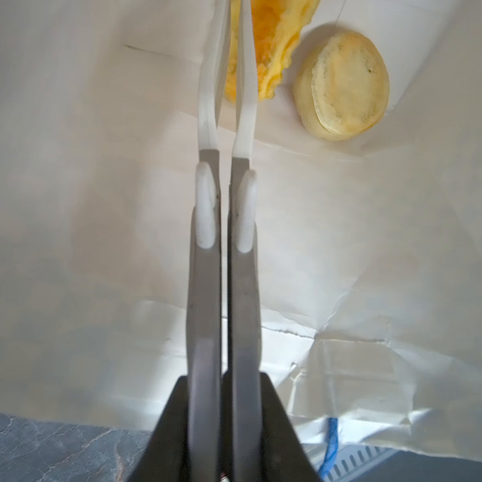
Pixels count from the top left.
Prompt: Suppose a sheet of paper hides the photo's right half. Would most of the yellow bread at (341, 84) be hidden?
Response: Yes.

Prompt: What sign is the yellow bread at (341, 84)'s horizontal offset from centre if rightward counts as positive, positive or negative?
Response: Positive.

